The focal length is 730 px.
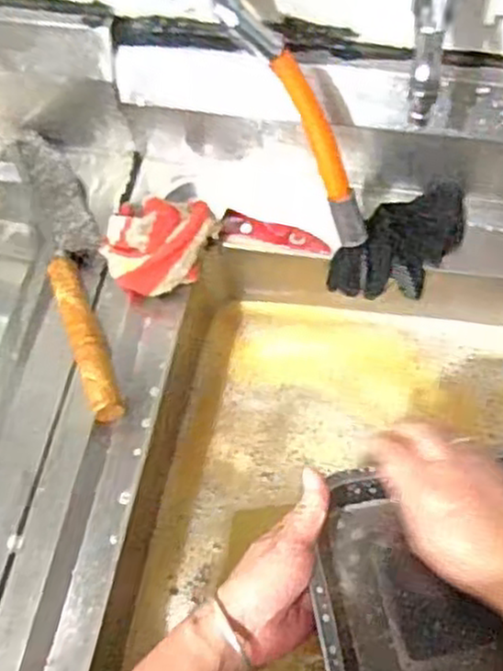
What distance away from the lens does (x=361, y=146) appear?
687mm

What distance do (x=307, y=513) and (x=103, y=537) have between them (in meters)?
0.183

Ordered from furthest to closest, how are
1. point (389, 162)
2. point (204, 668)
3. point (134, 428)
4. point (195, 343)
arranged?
point (195, 343) → point (389, 162) → point (134, 428) → point (204, 668)

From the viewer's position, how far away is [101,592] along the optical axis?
1.794ft

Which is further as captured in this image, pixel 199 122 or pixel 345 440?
pixel 199 122

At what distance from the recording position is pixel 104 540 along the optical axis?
1.854 ft

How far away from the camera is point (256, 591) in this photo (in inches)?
17.52

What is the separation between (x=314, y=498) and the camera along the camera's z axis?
472 mm

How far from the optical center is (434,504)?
455mm

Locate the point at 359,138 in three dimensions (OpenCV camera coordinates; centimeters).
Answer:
(9.9, -17.3, 68.1)

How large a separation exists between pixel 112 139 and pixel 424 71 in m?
0.376

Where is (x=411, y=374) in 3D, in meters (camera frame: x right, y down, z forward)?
(0.162, 0.040, 0.730)

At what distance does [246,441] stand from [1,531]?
0.752 ft

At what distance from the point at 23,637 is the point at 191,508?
19.4cm

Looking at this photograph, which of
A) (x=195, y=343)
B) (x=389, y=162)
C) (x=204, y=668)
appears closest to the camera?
(x=204, y=668)

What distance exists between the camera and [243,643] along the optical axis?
437 mm

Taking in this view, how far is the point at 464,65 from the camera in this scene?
64.7 centimetres

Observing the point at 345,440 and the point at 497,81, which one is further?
the point at 345,440

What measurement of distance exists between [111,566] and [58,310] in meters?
0.229

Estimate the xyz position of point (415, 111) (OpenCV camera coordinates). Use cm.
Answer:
(11.8, -15.7, 54.0)

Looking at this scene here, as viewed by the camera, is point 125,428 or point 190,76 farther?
point 190,76

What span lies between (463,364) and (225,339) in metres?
0.245

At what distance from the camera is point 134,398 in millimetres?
633
